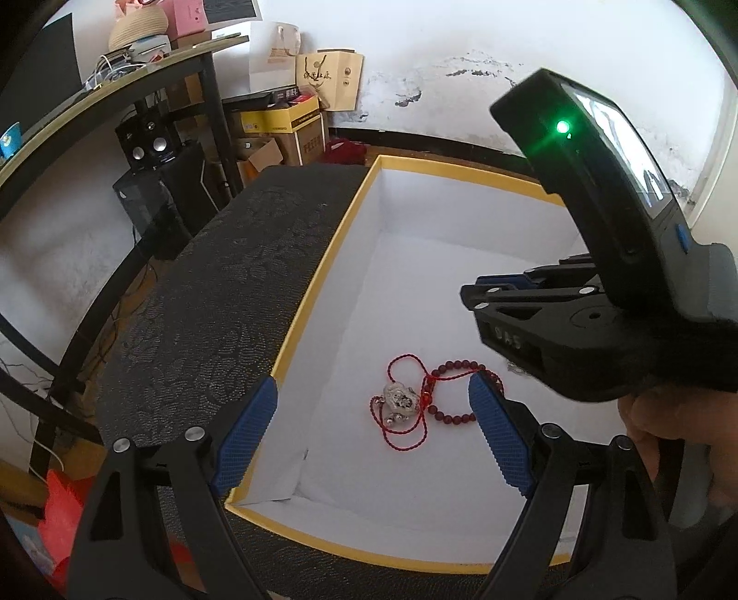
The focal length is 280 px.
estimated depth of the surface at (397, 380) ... 23.5 cm.
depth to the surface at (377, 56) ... 105.1 cm.
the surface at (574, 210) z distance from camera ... 6.3 cm.
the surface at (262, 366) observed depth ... 24.3 cm.
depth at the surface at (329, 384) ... 23.3 cm.
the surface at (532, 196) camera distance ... 24.2 cm.
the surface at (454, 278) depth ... 29.8 cm.
